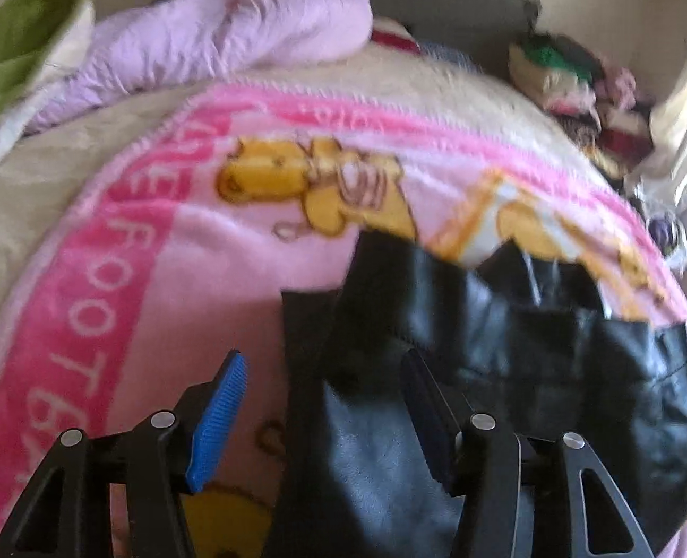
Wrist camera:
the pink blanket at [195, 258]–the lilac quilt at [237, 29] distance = 0.565 m
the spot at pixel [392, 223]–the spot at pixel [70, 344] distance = 0.295 m
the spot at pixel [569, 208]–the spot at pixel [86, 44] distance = 0.912 m
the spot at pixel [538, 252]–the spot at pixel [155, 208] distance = 0.419 m
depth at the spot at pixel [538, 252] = 0.354 m
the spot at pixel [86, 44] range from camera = 0.324 m
